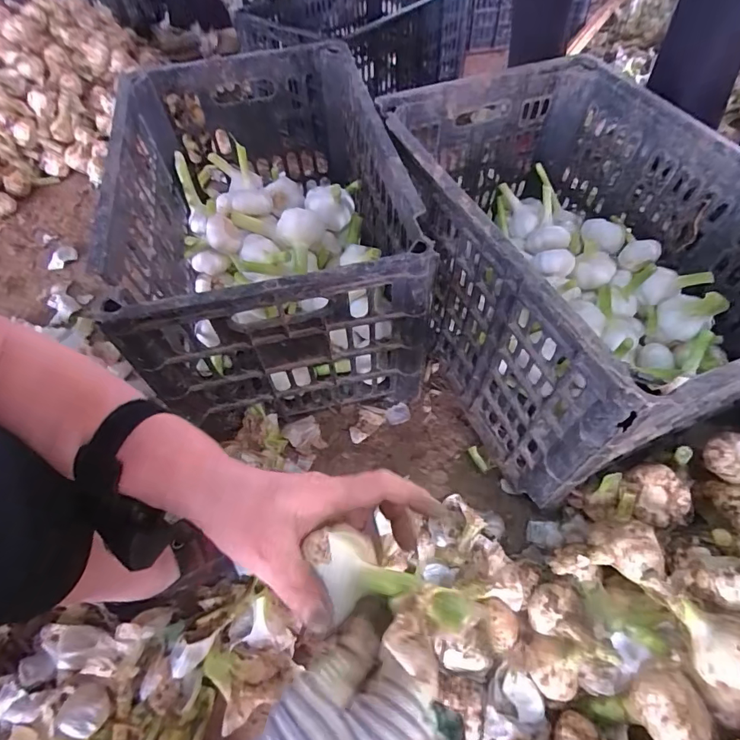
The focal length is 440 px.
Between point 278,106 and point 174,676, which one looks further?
point 278,106

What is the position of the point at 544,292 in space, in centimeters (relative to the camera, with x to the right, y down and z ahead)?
(14.6, -6.5, 37.1)

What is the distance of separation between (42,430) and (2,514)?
0.063 metres

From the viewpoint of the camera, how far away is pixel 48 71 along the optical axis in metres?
0.965

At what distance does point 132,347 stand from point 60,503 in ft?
0.511

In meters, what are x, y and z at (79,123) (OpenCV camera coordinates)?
(-0.623, -0.530, 0.950)

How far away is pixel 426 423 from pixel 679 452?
0.959 feet

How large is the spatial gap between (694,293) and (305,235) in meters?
0.504

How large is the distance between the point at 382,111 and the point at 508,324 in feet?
0.990

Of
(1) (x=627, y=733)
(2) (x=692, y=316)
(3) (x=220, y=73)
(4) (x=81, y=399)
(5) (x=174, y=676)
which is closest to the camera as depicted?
(4) (x=81, y=399)

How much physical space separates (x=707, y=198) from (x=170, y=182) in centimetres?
73.7

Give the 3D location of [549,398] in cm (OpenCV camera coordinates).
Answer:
(17.4, 2.8, 42.7)

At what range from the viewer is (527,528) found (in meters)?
0.531

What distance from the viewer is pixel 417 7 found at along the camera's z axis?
0.887 meters

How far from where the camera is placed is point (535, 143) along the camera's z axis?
2.286 ft

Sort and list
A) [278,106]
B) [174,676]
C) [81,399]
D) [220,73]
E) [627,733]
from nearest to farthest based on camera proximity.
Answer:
[81,399] < [627,733] < [174,676] < [220,73] < [278,106]

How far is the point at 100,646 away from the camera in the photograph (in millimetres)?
444

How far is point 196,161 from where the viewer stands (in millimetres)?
723

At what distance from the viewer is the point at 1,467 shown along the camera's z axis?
0.288m

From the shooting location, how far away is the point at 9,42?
3.129 ft

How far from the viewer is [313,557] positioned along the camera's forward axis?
24.4 centimetres

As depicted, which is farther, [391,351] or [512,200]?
[512,200]

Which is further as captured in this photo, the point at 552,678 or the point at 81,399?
the point at 552,678
